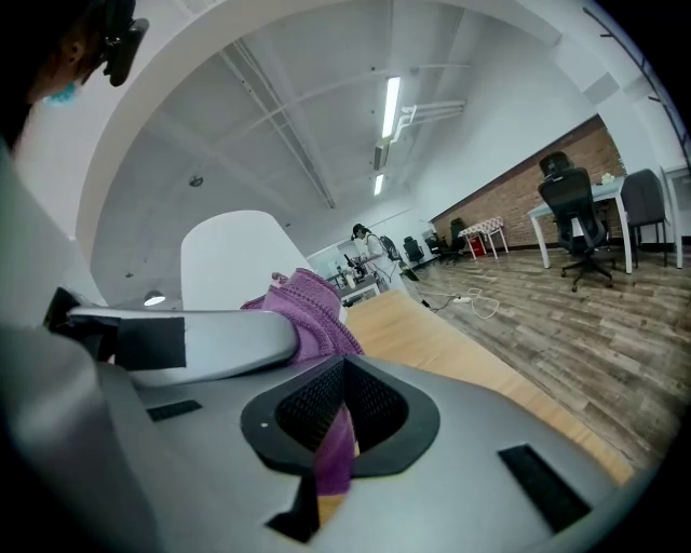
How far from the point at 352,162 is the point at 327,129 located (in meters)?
1.478

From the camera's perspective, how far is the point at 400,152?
2904mm

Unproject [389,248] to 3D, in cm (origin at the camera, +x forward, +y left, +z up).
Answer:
(213.0, -61.2, 34.9)

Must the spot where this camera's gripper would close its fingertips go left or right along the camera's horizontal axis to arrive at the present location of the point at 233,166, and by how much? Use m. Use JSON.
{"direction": "left", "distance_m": 2.028}

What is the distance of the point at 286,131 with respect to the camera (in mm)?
2116

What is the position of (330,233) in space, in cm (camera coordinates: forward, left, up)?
(603.7, 48.8, 155.6)

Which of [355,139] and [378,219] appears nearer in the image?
[355,139]

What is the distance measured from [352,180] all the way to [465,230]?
3.516 metres

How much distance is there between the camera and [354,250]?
6.343 meters

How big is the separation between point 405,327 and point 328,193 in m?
4.934

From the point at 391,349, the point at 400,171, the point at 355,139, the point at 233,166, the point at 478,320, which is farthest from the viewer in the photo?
the point at 400,171

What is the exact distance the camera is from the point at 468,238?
3376 millimetres

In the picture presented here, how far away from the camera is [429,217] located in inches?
204.53

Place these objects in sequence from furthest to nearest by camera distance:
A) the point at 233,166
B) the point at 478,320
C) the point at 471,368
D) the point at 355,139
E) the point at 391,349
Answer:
the point at 355,139
the point at 233,166
the point at 478,320
the point at 391,349
the point at 471,368

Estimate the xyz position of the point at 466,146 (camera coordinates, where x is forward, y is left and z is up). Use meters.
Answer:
(2.198, -2.393, 2.499)

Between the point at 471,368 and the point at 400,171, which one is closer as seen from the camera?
the point at 471,368

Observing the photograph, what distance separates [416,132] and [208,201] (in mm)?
4568

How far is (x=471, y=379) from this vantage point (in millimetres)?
205

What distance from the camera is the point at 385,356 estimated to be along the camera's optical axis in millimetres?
409

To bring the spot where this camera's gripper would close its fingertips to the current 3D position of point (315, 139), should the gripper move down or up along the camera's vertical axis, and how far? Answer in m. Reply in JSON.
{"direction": "up", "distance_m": 2.621}

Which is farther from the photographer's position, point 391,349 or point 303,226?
point 303,226

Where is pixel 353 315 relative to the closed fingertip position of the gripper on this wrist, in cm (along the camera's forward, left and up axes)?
(86.7, -6.7, -19.8)

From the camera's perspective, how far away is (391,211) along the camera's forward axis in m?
5.606

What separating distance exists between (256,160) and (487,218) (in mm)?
4955

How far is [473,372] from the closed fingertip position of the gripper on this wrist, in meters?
0.287

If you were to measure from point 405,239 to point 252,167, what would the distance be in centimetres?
505.5

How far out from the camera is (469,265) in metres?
3.150
